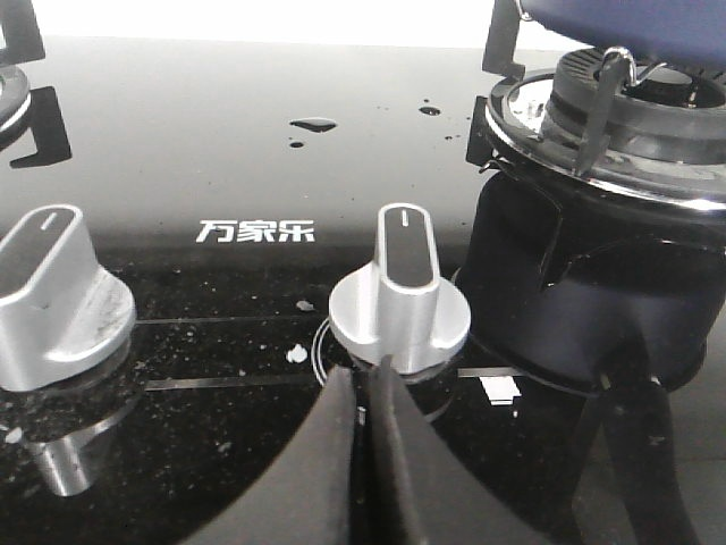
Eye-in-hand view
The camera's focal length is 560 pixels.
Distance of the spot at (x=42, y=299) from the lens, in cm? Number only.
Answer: 14.2
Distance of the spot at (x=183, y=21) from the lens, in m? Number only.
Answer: 0.528
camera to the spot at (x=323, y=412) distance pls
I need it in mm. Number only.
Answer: 92
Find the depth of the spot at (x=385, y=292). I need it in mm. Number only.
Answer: 141
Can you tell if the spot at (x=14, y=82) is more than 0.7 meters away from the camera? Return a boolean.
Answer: false
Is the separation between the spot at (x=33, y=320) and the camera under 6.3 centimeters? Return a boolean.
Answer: false
